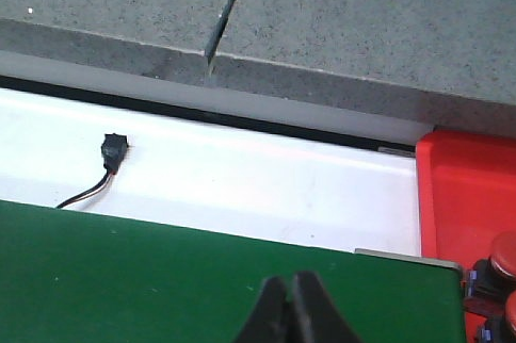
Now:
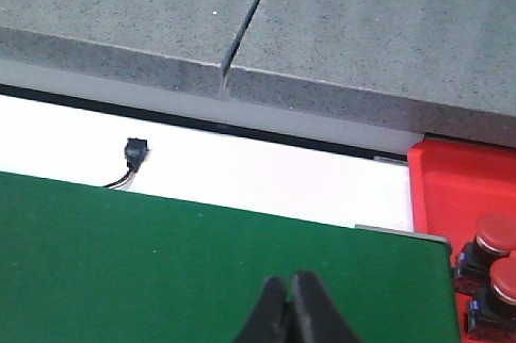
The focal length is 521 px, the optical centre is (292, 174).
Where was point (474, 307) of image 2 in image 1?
[487, 337]
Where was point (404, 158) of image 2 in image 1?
[412, 149]
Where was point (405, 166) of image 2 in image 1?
[413, 159]
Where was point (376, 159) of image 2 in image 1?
[381, 150]
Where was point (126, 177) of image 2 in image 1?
[103, 182]
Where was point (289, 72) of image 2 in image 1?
[282, 60]
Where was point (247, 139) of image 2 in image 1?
[239, 128]
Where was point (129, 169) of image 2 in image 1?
[107, 172]
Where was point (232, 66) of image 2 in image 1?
[218, 53]
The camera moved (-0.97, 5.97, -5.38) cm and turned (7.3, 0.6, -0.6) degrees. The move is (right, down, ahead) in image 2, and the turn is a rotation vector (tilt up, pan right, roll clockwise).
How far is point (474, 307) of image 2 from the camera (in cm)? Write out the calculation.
Match in image 1: (487, 337)
Lens distortion: small
Without the rotation = (487, 337) rotated by (-7.3, -0.6, 0.6) degrees = (488, 415)
Disparity in y = 415 - 307 = 108 px
Pixels from centre = 415 - 174 = 241 px
Depth = (focal length · move down - pixels from centre · move ahead) / disparity = (521 · 5.97 - 241 · (-5.38)) / 108 = (3110.37 - (-1296.58)) / 108 = 4406.95 / 108 = 40.8 cm
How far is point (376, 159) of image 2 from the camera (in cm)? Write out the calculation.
Match in image 1: (381, 150)
Lens distortion: small
Without the rotation = (381, 150) rotated by (-7.3, -0.6, 0.6) degrees = (375, 217)
Disparity in y = 217 - 159 = 58 px
Pixels from centre = 217 - 174 = 43 px
Depth = (focal length · move down - pixels from centre · move ahead) / disparity = (521 · 5.97 - 43 · (-5.38)) / 58 = (3110.37 - (-231.34)) / 58 = 3341.71 / 58 = 57.6 cm
